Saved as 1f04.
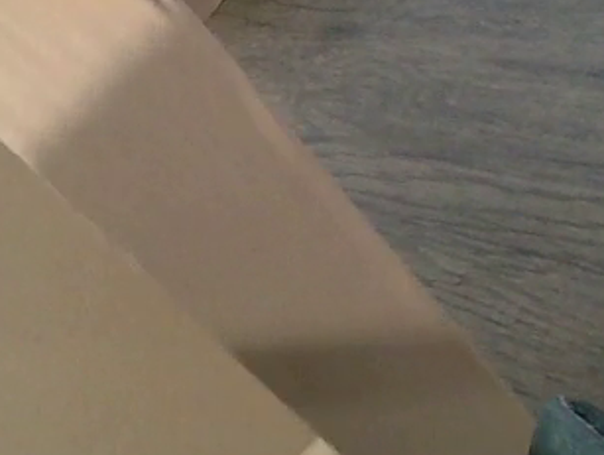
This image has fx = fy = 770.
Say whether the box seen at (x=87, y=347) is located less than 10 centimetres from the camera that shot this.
No

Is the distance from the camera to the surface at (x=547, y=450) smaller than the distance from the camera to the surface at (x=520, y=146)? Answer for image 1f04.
Yes

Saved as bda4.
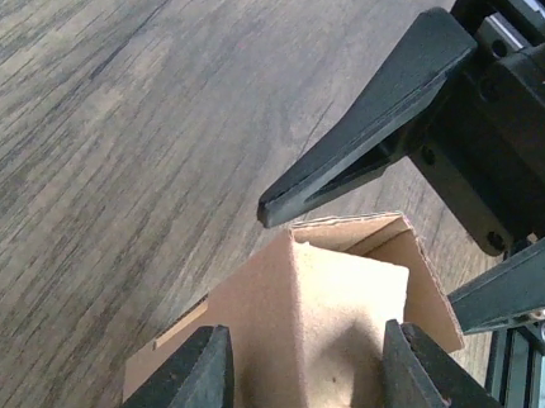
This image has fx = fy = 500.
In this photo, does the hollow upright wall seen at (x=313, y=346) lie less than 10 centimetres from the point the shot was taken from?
Yes

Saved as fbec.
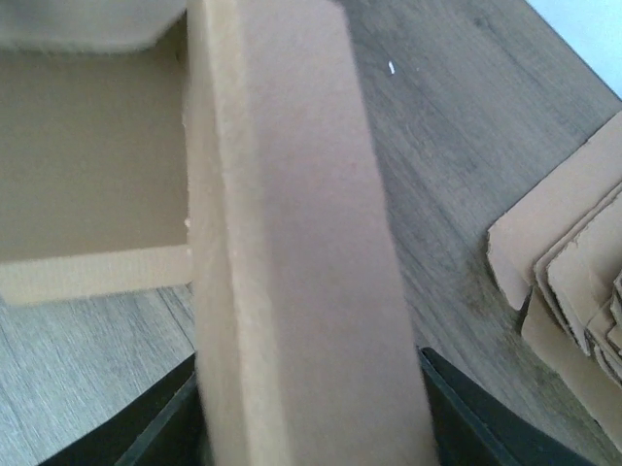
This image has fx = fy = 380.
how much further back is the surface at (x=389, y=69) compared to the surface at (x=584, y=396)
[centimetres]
9.1

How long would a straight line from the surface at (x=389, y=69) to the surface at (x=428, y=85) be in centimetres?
4.2

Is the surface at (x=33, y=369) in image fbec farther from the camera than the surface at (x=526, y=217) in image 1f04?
No

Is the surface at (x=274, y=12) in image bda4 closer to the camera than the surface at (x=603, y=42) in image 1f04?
Yes

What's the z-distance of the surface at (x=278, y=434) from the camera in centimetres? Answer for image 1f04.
29.2

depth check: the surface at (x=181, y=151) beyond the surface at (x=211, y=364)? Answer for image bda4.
Yes

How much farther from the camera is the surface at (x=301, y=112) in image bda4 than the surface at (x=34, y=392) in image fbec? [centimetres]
6.6

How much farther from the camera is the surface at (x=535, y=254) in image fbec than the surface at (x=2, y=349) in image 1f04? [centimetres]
8.5

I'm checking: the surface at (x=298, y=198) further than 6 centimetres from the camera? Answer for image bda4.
Yes

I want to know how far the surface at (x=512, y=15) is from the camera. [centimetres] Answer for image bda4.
14.7

